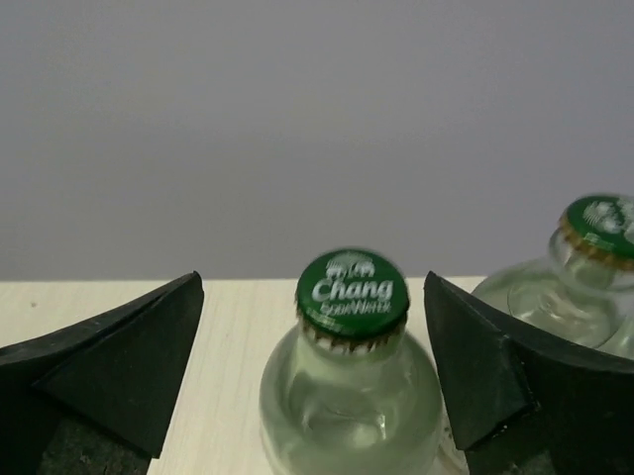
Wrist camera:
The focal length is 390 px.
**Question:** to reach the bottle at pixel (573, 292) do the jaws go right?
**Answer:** Yes

